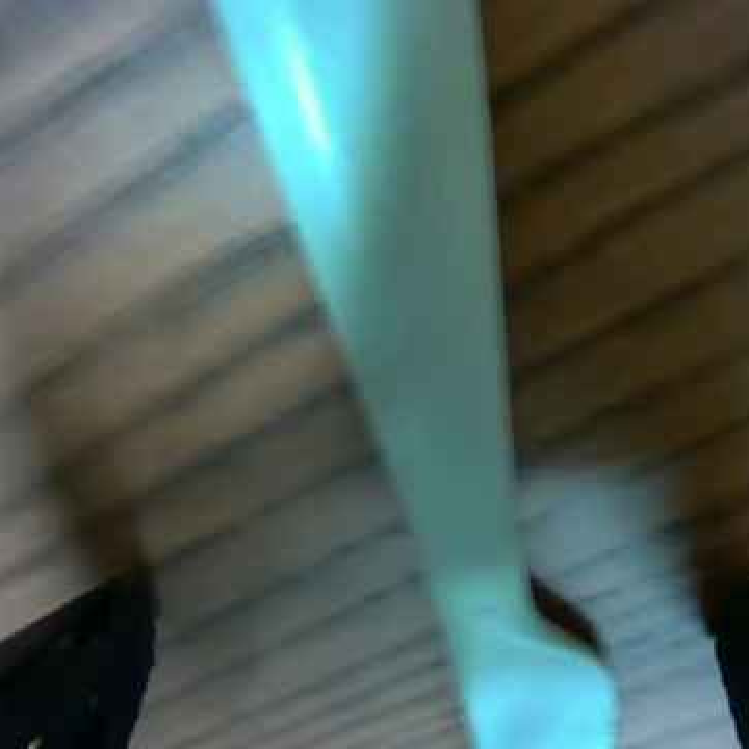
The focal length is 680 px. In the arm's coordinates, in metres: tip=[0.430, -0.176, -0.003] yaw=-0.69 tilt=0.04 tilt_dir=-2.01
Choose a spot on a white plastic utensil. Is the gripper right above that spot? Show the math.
White plastic utensil: at (358, 69)
Spot straight below the gripper: (423, 610)
Gap right in the picture ≈ -0.007 m
Gap up in the picture ≈ 0.071 m
Picture right, in the arm's axes = (cos(yaw), sin(yaw)) = (cos(-0.69), sin(-0.69)) = (0.771, -0.637)
Picture up, in the arm's axes = (-sin(yaw), cos(yaw)) = (0.637, 0.771)
Move = gap right × picture right + gap up × picture up = -0.007 × (0.771, -0.637) + 0.071 × (0.637, 0.771) = (0.040, 0.059) m
New position = tip + move = (0.430, -0.176) + (0.040, 0.059) = (0.470, -0.117) m
Distance to move = √(0.040² + 0.059²) = 0.071 m
Lined up (within 0.02 m)? 0.071 ≥ 0.02, so no
